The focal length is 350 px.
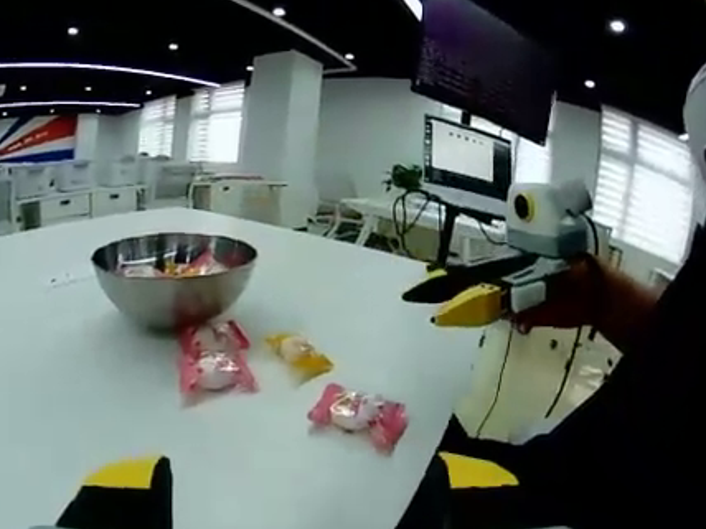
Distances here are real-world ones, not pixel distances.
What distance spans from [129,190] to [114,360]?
8.148 ft

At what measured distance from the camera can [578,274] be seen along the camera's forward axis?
0.28 m

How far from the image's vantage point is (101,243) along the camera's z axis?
66.4 centimetres

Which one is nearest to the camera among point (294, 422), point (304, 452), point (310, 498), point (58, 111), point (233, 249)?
point (310, 498)

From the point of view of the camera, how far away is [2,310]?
29.8cm

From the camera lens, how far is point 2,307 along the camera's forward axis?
1.002ft

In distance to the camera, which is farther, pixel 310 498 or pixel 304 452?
pixel 304 452

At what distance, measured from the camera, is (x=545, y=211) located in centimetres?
27.3

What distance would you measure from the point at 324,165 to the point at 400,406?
211.67 inches

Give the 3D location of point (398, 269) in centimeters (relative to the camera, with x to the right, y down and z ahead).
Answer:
(10.2, 1.0, 77.7)

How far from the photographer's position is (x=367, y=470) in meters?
0.22

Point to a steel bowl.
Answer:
(175, 276)

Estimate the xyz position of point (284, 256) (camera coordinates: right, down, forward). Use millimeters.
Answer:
(-149, -19, 751)

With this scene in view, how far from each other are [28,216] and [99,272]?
231.6 centimetres

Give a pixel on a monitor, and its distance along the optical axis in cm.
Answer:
[469,155], 103.9 cm

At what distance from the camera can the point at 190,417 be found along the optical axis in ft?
0.77

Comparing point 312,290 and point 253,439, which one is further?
point 312,290

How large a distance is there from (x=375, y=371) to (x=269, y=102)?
4564mm

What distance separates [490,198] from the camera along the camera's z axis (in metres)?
1.03
